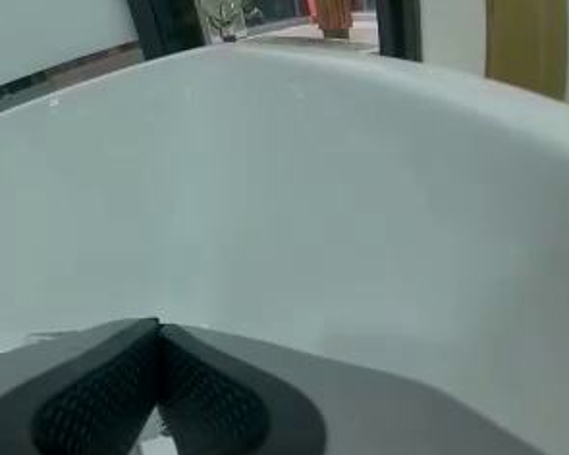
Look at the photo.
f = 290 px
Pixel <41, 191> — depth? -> 0.332 m
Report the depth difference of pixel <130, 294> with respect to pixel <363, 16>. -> -0.488 m
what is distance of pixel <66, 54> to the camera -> 0.562 m
